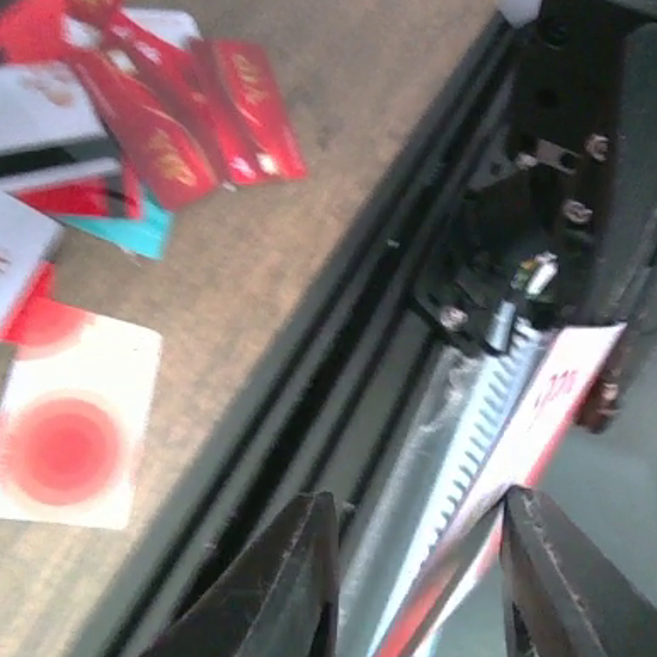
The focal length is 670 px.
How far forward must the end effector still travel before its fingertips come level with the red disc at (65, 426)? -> Approximately 0.147 m
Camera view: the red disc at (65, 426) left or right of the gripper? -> Left
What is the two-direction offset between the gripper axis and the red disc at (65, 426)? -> Left 0.142 m, then down 0.092 m
